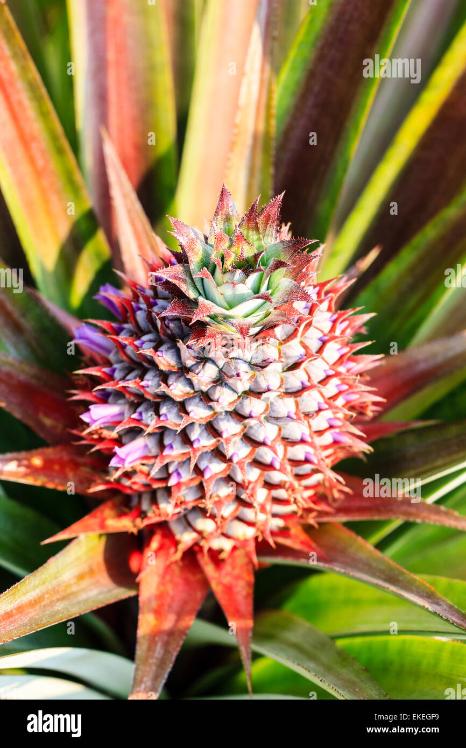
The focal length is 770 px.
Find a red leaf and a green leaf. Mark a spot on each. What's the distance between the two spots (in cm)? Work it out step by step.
Red leaf: at (164, 611), depth: about 26.7 cm
Green leaf: at (297, 652), depth: about 26.5 cm
Gap in the image plane: about 4.8 cm
Depth gap = 26.7 - 26.5 = 0.2 cm
Total distance = sqrt(gap in the image plane^2 + depth gap^2) = sqrt(4.8^2 + 0.2^2) = 4.8 cm
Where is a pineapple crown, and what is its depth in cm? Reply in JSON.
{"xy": [236, 270], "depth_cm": 23.4}
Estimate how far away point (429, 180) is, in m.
0.349
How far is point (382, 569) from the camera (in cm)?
26.1
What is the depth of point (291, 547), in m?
0.286
